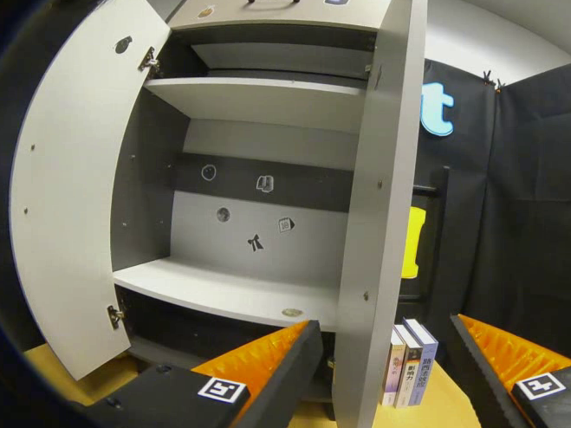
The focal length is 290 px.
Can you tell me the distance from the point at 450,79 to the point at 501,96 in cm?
28.8

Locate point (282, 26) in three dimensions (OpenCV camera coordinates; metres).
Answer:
(-0.046, -0.427, 0.456)

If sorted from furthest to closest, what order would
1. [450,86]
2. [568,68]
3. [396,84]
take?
[450,86], [568,68], [396,84]

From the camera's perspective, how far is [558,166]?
612 millimetres

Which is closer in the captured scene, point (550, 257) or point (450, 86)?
point (550, 257)

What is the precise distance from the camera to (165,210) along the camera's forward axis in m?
0.742

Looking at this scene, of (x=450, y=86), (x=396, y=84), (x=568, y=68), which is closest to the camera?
(x=396, y=84)

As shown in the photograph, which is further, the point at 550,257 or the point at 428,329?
the point at 428,329

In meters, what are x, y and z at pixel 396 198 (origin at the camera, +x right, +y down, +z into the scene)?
(0.073, -0.011, 0.174)

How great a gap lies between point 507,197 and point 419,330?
77.1 cm

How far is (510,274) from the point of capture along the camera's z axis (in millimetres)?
801

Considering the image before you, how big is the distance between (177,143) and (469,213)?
3.807ft

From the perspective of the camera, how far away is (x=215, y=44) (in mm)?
568

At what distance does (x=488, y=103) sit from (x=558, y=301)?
1081 millimetres

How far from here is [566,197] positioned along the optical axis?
0.576 metres

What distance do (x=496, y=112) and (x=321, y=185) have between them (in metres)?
1.022

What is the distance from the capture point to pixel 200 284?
59.7 cm

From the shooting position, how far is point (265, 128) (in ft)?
2.465

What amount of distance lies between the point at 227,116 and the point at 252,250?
0.417 m

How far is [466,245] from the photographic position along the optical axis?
1023 mm

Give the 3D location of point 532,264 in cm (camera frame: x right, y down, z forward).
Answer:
(86.8, 23.9, 70.0)

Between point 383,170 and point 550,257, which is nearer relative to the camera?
point 383,170

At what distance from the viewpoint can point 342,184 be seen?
0.744m
